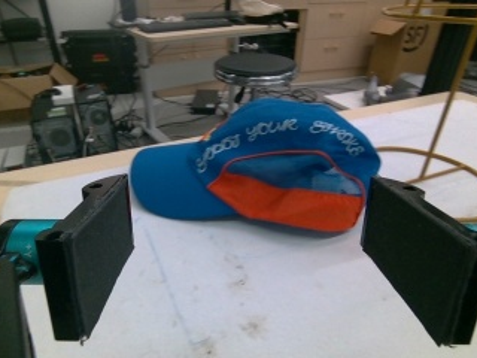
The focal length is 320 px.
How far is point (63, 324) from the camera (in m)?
0.07
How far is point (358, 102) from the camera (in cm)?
243.4
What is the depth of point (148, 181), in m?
0.35
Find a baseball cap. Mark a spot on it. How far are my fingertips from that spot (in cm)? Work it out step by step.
Where the fingertips would meet: at (243, 200), depth ≈ 11.4 cm
Baseball cap: at (251, 160), depth ≈ 31.5 cm
Ahead = object depth − fingertip depth = 31.5 − 11.4 = 20.1 cm
Right of the fingertips ≈ 2.4 cm
Down from the fingertips ≈ -2.5 cm
Total distance = √(ahead² + right² + down²) = √(20.1² + 2.4² + (-2.5)²) = 20.4 cm
